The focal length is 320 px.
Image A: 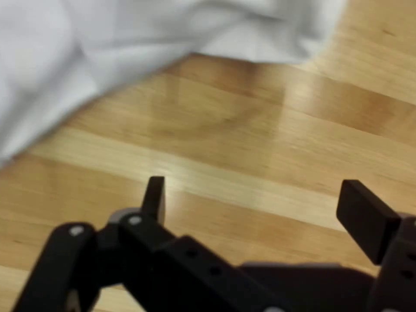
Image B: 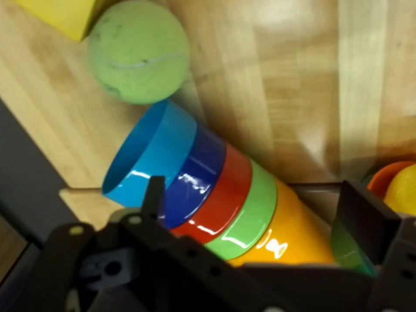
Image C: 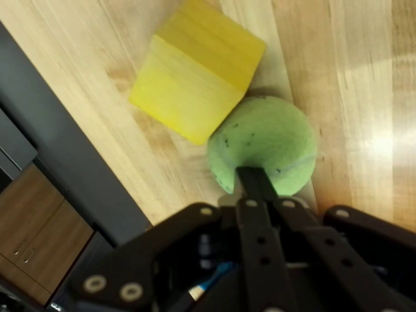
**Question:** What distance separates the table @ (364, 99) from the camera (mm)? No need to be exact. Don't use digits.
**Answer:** One hundred eighty-nine millimetres.

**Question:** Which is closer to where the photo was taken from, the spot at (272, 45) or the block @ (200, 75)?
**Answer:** The block @ (200, 75).

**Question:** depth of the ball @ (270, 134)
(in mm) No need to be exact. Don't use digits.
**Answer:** One hundred sixty-five millimetres.

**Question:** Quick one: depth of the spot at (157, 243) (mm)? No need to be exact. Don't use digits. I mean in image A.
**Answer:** Ninety-five millimetres.

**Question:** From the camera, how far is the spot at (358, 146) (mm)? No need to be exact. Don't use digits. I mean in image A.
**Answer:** Two hundred twenty-five millimetres.

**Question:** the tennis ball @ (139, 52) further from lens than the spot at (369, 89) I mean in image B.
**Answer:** No.

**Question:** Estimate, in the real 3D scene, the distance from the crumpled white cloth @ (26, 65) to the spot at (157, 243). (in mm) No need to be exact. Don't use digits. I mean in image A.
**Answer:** One hundred thirty-eight millimetres.

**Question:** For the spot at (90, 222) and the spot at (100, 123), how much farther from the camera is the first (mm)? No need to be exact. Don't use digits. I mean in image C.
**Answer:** Two thousand four hundred thirty-four millimetres.

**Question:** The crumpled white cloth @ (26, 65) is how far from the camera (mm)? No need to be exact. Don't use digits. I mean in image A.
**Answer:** One hundred seventy-two millimetres.

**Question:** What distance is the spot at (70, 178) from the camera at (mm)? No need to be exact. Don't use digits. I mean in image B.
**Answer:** Three hundred seventy-five millimetres.

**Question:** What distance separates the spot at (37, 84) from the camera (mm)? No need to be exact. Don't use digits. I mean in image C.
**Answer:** One thousand seven hundred forty millimetres.

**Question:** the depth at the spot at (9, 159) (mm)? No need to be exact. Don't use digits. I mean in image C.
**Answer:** Two thousand forty-eight millimetres.

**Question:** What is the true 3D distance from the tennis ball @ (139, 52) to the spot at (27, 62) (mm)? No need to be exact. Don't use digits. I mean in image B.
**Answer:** One hundred fifty-seven millimetres.

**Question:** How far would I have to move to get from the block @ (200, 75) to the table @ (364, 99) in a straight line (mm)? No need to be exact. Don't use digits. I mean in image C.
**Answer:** One hundred three millimetres.

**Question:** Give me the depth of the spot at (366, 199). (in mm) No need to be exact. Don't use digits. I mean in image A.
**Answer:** One hundred thirty-eight millimetres.

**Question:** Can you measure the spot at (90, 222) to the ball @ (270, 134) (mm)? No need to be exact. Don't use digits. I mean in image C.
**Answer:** Two thousand eight hundred twenty-eight millimetres.

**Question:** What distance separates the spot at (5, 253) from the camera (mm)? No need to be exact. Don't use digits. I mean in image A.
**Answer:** Two hundred forty millimetres.

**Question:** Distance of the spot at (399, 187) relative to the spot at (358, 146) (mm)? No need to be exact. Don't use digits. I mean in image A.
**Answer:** Fifty millimetres.

